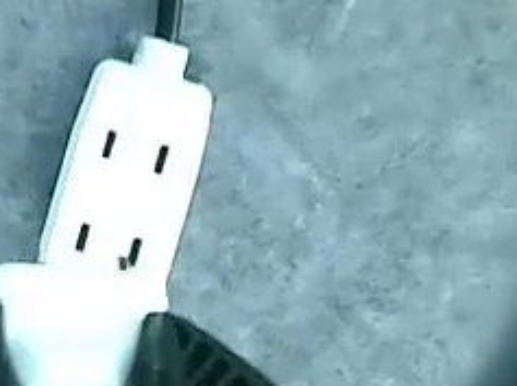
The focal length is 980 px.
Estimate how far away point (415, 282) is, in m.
0.241
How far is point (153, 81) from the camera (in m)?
0.215
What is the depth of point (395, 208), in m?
0.239
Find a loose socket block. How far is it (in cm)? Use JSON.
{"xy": [131, 169], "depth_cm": 21.4}
